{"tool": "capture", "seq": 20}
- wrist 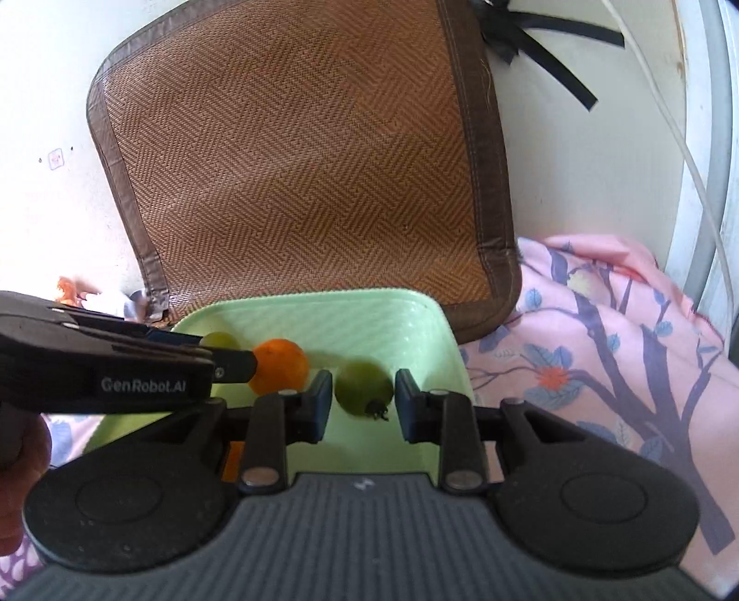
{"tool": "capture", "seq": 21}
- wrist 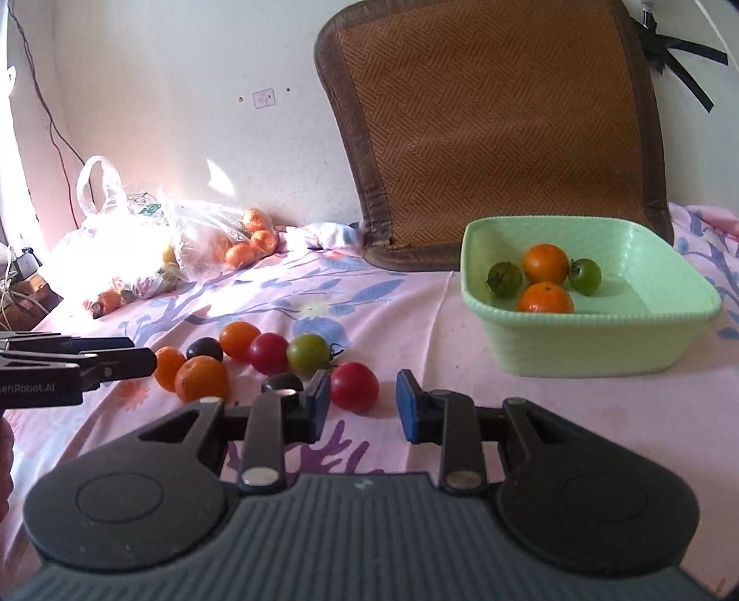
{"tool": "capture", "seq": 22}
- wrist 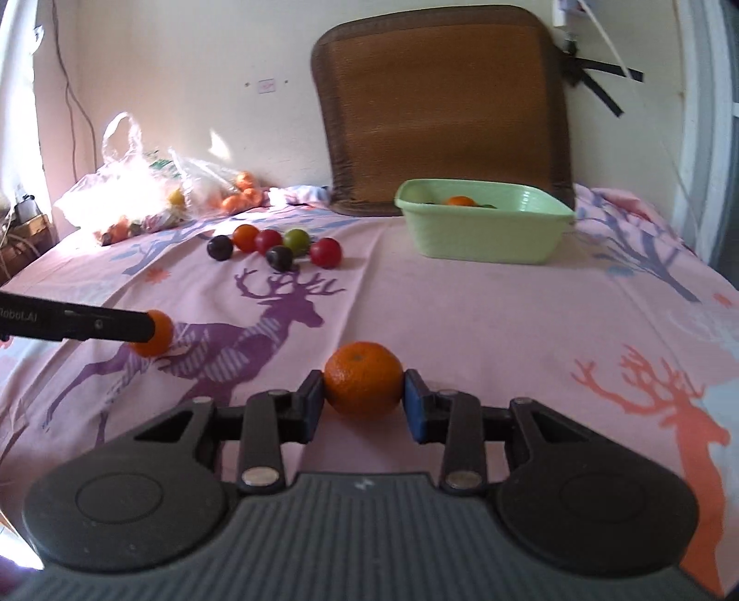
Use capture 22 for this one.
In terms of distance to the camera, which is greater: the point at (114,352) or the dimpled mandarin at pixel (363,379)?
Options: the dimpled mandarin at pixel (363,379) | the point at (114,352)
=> the point at (114,352)
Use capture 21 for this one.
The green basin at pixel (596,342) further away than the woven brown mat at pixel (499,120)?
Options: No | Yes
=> No
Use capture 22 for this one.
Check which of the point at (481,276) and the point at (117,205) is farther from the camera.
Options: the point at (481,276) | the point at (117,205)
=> the point at (117,205)
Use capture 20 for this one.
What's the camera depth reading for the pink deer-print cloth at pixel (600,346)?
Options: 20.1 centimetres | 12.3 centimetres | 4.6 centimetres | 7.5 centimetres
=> 20.1 centimetres
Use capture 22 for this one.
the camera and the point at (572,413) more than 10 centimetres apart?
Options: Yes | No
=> Yes
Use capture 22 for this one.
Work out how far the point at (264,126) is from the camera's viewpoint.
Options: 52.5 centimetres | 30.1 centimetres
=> 52.5 centimetres
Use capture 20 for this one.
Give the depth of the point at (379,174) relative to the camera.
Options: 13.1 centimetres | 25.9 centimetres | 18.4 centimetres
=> 25.9 centimetres
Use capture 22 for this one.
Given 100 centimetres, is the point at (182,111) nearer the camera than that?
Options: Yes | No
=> Yes
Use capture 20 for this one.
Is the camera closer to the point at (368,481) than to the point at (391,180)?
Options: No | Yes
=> Yes
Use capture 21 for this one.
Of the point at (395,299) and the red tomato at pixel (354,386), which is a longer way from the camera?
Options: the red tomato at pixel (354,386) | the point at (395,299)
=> the point at (395,299)
